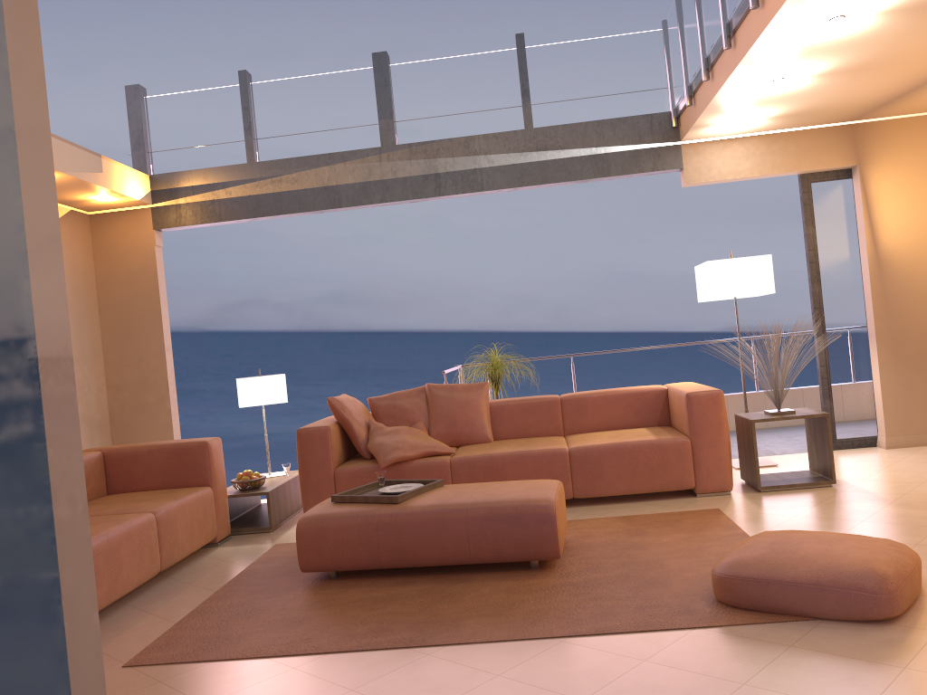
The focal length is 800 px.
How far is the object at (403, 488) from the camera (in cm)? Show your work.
Edge pixels: (378, 491), (424, 486)
Physical size ≈ 24.5 cm
Size in the image = √((424 - 378)² + (491 - 486)²) = 46 px
Depth = focal length × physical size / size in the image = 800 × 24.5 / 46 = 426.1 cm
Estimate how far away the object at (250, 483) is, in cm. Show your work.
Edge pixels: (231, 483), (265, 479)
Physical size ≈ 23.2 cm
Size in the image = √((265 - 231)² + (483 - 479)²) = 34 px
Depth = focal length × physical size / size in the image = 800 × 23.2 / 34 = 545.9 cm
